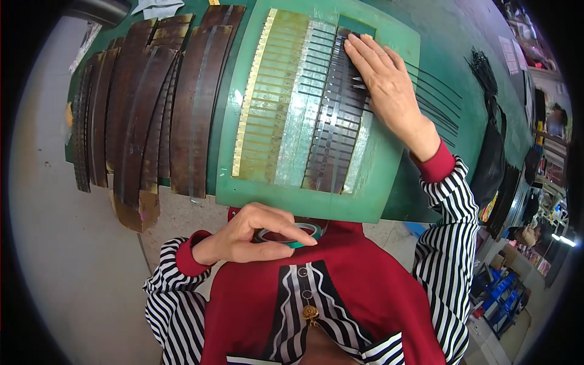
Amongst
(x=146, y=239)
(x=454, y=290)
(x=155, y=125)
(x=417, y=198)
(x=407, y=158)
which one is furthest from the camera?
(x=146, y=239)

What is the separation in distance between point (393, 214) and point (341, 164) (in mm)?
168

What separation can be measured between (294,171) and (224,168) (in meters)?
0.10

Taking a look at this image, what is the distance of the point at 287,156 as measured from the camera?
271 millimetres

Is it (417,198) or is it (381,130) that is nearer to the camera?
(381,130)

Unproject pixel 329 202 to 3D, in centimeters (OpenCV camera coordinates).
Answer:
(5.5, 3.0, 30.6)

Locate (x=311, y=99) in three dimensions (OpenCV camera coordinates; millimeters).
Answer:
(21, -120, 246)

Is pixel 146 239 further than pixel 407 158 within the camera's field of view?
Yes

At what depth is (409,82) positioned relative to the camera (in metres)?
0.20

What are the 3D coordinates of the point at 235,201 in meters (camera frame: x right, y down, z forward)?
(-0.095, 0.028, 0.285)

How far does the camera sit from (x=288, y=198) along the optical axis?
293 mm

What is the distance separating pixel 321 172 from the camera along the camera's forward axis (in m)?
0.28

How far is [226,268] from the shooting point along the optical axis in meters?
0.22

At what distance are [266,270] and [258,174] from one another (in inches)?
5.31

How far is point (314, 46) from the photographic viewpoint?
21.7 cm

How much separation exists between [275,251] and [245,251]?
0.03 metres

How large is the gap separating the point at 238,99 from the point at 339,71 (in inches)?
5.89

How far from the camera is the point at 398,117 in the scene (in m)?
0.20

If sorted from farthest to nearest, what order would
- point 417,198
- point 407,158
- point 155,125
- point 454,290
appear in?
point 417,198 > point 407,158 > point 155,125 > point 454,290

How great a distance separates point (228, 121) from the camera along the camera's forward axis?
0.24 m

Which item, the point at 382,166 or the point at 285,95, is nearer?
the point at 285,95

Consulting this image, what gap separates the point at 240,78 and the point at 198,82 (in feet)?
0.20

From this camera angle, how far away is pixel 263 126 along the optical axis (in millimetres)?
246
